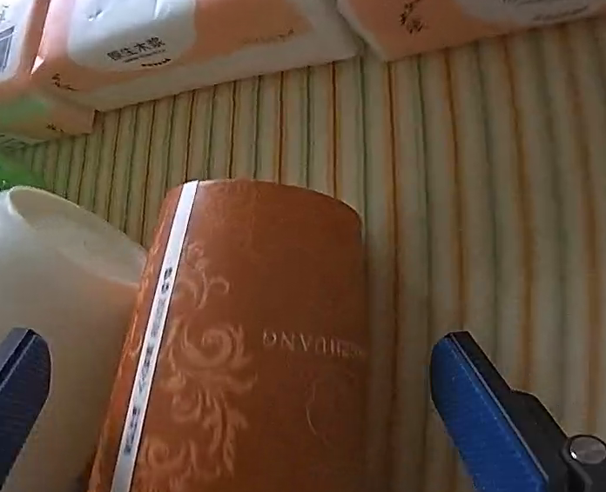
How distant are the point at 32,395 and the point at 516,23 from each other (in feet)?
0.53

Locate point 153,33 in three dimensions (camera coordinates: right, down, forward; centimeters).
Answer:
(-4.7, -6.7, 15.6)

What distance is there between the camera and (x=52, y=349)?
0.14 metres

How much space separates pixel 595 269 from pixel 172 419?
0.12 meters

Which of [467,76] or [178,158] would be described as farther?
[178,158]

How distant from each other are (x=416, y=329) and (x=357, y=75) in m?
0.08

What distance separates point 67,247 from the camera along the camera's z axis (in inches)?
5.39

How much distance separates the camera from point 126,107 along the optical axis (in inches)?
8.35

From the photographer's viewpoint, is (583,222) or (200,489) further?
(583,222)

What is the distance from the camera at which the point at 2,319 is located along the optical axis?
0.14 m

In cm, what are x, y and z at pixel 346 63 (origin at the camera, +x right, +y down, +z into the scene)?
(1.6, -6.1, 17.4)

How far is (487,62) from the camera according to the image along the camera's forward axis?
15.3cm

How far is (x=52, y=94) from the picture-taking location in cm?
18.5

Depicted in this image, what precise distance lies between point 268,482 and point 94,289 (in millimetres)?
73

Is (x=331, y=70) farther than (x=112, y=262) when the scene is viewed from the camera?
Yes

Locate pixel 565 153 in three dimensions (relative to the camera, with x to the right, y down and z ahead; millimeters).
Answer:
(76, -24, 140)

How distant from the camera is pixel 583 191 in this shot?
137 mm

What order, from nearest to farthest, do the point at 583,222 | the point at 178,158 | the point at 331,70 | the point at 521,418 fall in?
the point at 521,418 < the point at 583,222 < the point at 331,70 < the point at 178,158

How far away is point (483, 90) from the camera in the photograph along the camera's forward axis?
0.502 feet

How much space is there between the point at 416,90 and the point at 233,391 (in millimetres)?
108

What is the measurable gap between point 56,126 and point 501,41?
0.18 meters

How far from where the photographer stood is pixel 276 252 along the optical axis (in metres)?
0.12

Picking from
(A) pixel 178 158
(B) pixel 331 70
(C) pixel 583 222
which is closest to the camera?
(C) pixel 583 222
